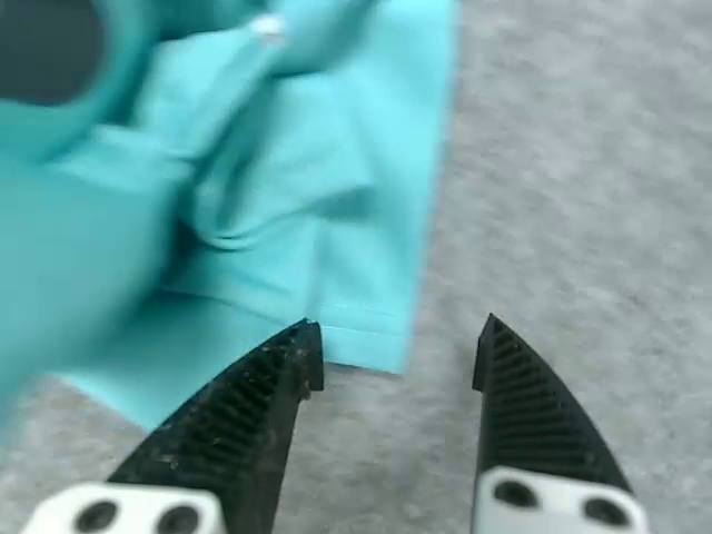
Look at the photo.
Find the depth of the spot at (30, 484). Use metres. Just the number.
0.177

Please report the distance between the lens and the teal shirt at (277, 199). Use metres. Just the number.
0.133

The spot at (170, 71) is how far from the camera (metres)? Just the number.
0.127

Work out how far the spot at (288, 146) is from the camera's viewpoint. Use metres. Just the number.
0.133

